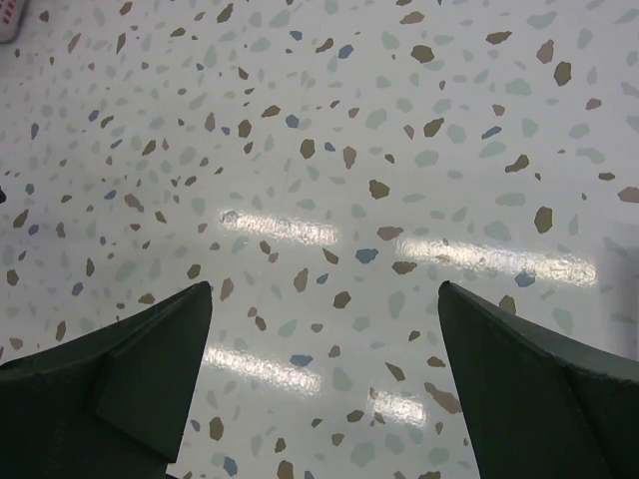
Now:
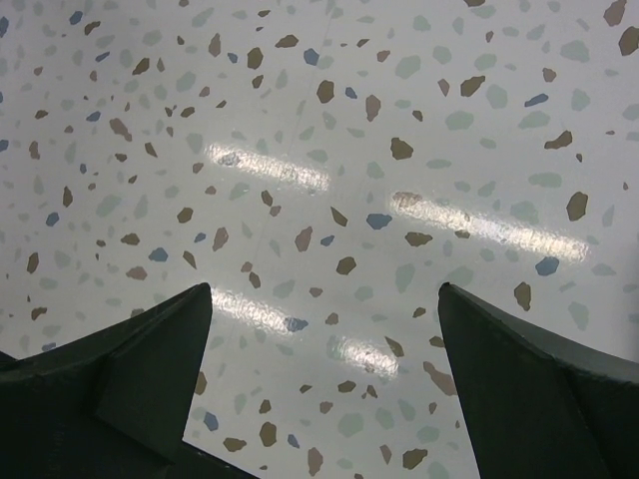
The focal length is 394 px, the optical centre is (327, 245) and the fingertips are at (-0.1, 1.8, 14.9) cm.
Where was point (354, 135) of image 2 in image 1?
[336, 182]
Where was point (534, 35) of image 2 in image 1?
[480, 79]
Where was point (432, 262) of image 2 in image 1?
[420, 287]
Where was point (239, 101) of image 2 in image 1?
[233, 166]
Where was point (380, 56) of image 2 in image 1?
[351, 113]
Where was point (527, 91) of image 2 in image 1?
[482, 125]
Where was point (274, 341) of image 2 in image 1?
[282, 379]
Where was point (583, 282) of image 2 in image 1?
[562, 289]
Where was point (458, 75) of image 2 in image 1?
[420, 120]
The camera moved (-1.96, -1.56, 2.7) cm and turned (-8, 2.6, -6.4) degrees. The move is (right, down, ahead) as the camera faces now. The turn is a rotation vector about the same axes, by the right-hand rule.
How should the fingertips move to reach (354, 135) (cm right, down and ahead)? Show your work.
Same point in image 1: (336, 182)
Lens distortion: small
Corrected for the turn = (336, 182) rotated by (8, -2.6, 6.4) degrees = (328, 125)
Shift in x = 328 - 354 = -26 px
Pixels from centre = 328 - 327 = 1 px
Depth = (focal length * move right - pixels from centre * move ahead) / shift = (394 * (-1.96) - 1 * 2.7) / (-26) = (-772.24 - 2.7) / (-26) = -774.94 / (-26) = 29.8 cm
Right of the camera = (x - centre x) * depth / focal length = (354 - 327) * 29.8 / 394 = 2.0 cm
Down from the camera = (y - centre y) * depth / focal length = (135 - 245) * 29.8 / 394 = -8.3 cm
From the fingertips = (right, down, depth) - fingertips = (2.0, -8.3, 29.8) - (-0.1, 1.8, 14.9) = (2.1, -10.1, 14.9) cm
Would the fingertips close on that exact spot? no
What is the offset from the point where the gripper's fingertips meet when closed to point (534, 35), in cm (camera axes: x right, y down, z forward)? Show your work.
Same point in image 1: (480, 79)
Lens distortion: small
Corrected for the turn = (480, 79) rotated by (8, -2.6, 6.4) degrees = (491, 32)
Shift in x = 491 - 534 = -43 px
Pixels from centre = 491 - 327 = 164 px
Depth = (focal length * move right - pixels from centre * move ahead) / shift = (394 * (-1.96) - 164 * 2.7) / (-43) = (-772.24 - 442.8) / (-43) = -1215.04 / (-43) = 28.3 cm
Right of the camera: about 15.1 cm
Down from the camera: about -15.3 cm
From the fingertips = (right, down, depth) - fingertips = (15.1, -15.3, 28.3) - (-0.1, 1.8, 14.9) = (15.2, -17.1, 13.4) cm
Would the fingertips close on that exact spot? no
